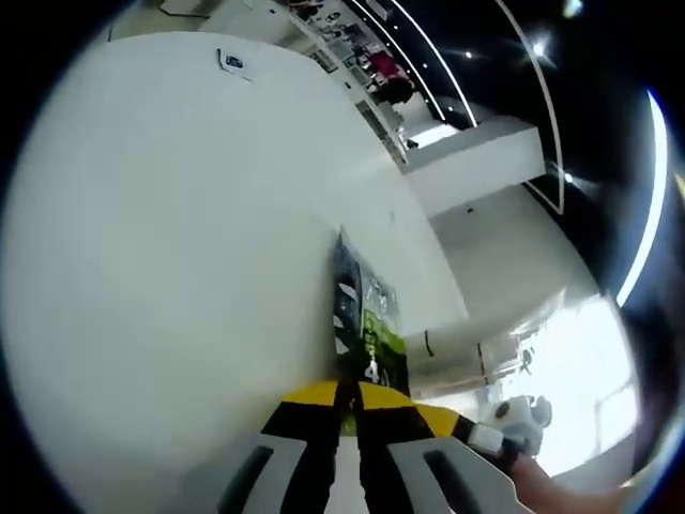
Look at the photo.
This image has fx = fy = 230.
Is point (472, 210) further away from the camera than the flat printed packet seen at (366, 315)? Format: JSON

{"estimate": true}

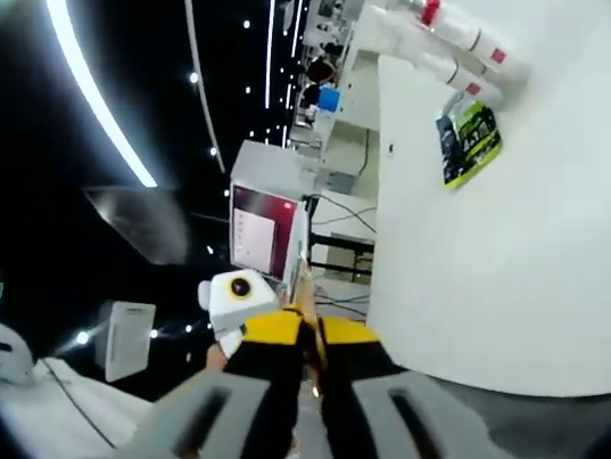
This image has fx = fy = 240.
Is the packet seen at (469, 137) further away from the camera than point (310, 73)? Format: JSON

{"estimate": false}

